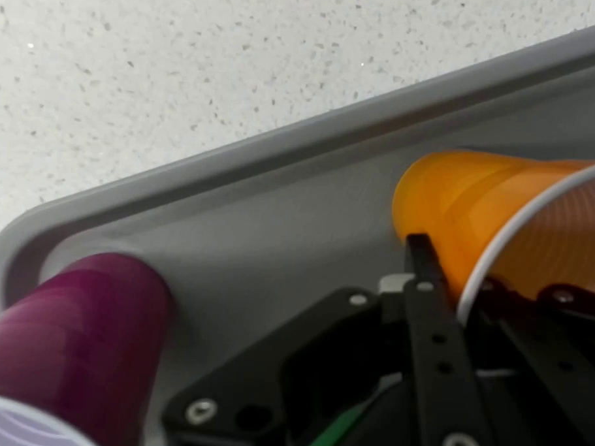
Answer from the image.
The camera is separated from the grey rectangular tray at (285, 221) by 24.4 centimetres.
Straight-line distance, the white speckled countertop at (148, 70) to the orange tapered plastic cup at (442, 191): 14.0 centimetres.
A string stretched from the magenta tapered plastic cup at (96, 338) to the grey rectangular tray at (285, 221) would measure 10.1 centimetres.
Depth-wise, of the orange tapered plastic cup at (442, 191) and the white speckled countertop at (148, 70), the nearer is the orange tapered plastic cup.
